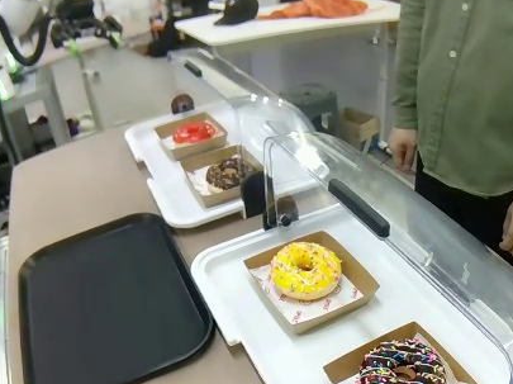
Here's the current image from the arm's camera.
### If someone looked at this image through the back of the sheet, on which side of the red-glazed donut seen at (202, 131) would they see the yellow donut seen at (305, 270), left or right?
left

### Reading the image from its left edge, does the yellow donut seen at (305, 270) come later than the red-glazed donut seen at (202, 131)?
yes

### With depth measured from the camera, does `depth(the yellow donut seen at (305, 270)) < depth(the red-glazed donut seen at (202, 131))` hold?
yes

### Gust hitting the black tray seen at (114, 312) on its outward-facing side: would it move right or left in the photo?
right

